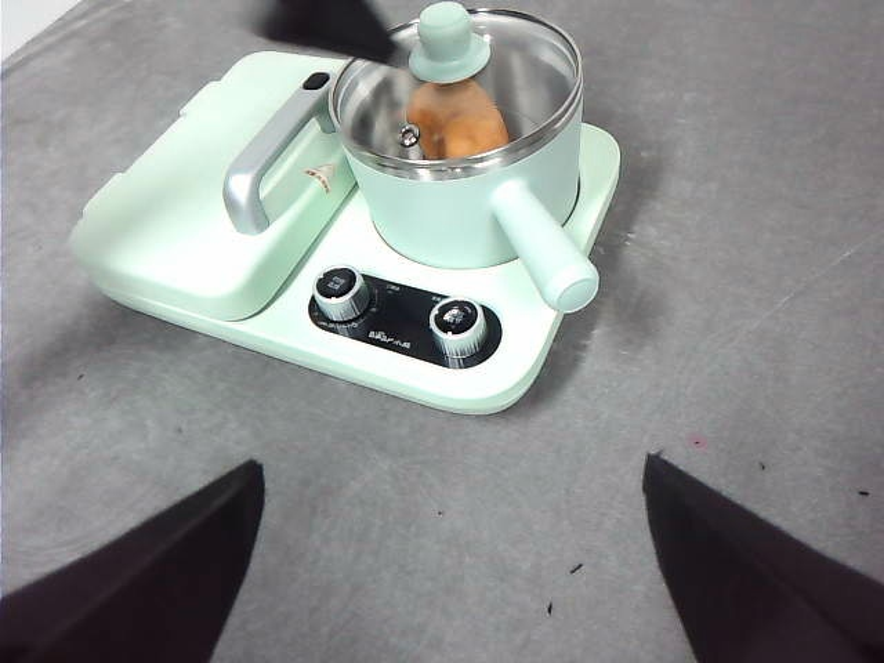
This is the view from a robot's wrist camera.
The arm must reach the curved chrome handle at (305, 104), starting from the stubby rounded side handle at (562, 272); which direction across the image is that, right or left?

left

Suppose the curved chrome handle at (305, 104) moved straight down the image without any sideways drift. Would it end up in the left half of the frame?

yes

